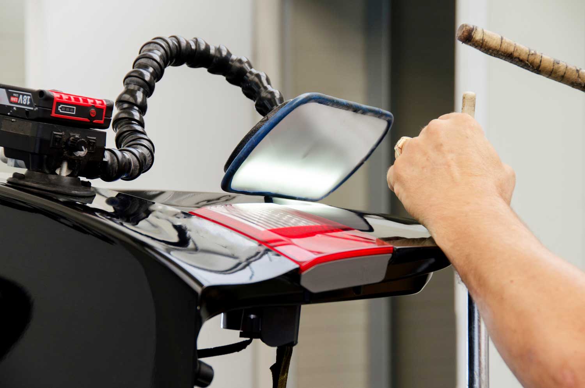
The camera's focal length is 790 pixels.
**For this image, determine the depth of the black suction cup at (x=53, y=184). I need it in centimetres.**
Approximately 106.7 centimetres.

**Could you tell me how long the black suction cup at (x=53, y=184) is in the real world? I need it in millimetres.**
Approximately 115 millimetres.

